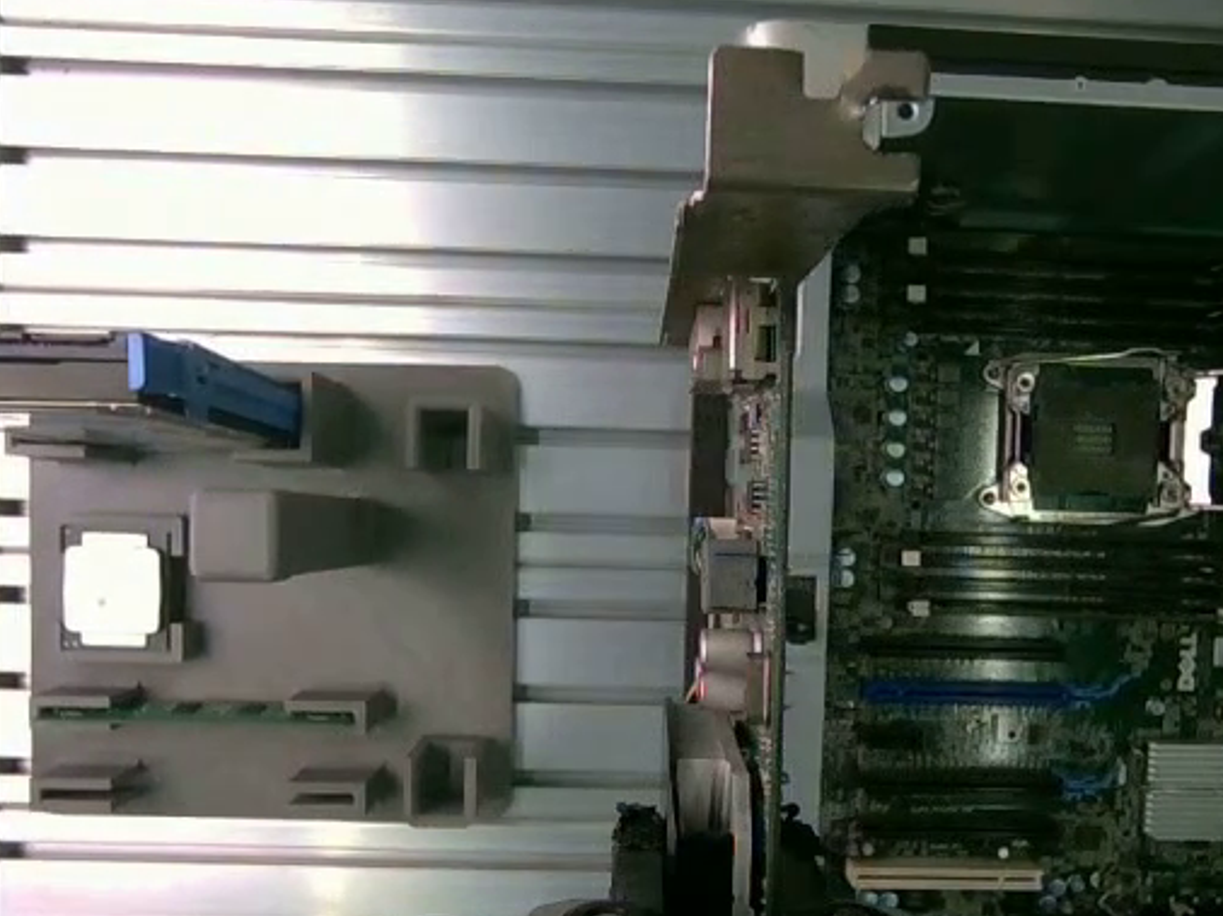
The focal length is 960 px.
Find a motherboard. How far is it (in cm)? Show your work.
Location: (1117, 472)
Edge pixels: (1079, 910), (1120, 240)
Size in the image = sqrt((1120 - 1079)**2 + (910 - 240)**2) = 671 px
Actual size ~ 30.5 cm
Depth = focal length * actual size / size in the image = 960 * 30.5 / 671 = 43.6 cm
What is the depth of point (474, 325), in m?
0.438
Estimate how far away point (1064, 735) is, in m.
0.432
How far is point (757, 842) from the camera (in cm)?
12.8
